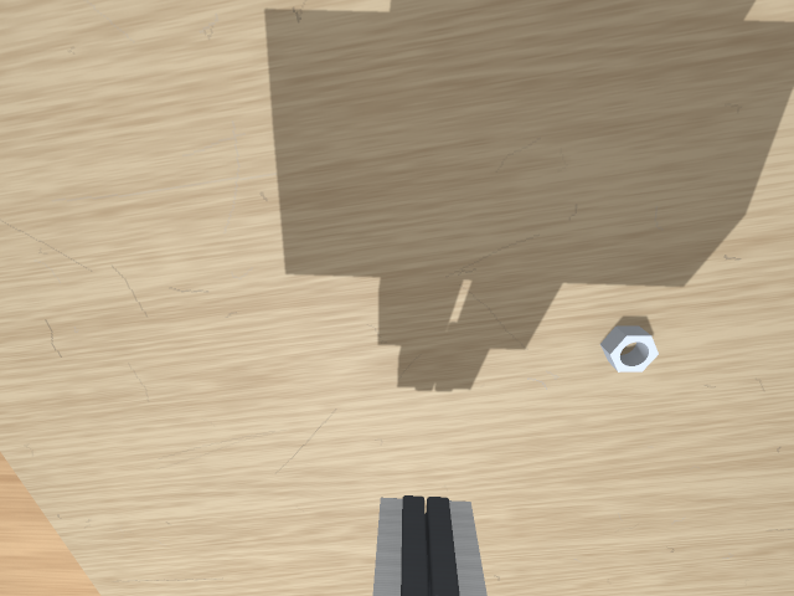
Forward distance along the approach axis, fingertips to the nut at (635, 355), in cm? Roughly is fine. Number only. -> 5
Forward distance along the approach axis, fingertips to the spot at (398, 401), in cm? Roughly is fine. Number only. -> 5
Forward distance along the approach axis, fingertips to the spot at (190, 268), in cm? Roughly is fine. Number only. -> 5
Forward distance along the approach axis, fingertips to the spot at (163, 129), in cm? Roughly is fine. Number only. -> 5
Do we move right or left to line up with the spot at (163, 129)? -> left
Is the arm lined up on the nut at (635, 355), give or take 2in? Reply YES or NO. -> NO.
